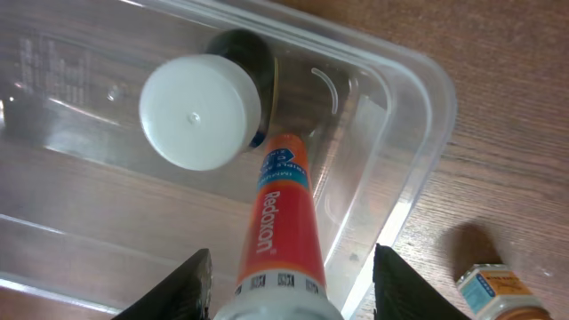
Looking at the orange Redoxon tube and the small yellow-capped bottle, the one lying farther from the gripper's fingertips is the small yellow-capped bottle.
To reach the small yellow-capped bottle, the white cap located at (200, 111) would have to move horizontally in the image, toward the right.
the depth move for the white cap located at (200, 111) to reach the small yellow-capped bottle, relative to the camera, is farther
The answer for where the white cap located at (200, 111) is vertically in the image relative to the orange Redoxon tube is up.
